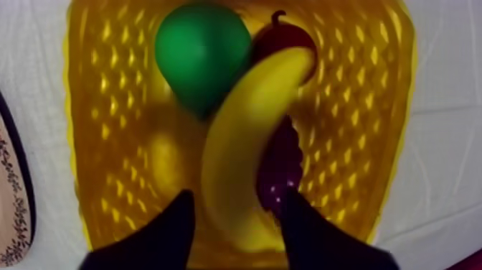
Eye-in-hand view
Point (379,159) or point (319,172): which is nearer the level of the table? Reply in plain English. It's point (319,172).
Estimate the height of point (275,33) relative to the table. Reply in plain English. Its height is 3.6 cm.
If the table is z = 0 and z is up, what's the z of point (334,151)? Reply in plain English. It's 3.9 cm up.
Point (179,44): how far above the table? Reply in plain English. Its height is 5.9 cm.
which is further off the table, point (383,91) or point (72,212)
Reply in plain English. Point (383,91) is higher.
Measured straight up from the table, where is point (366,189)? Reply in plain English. It's 8.0 cm up.
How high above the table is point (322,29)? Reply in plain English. Its height is 2.2 cm.
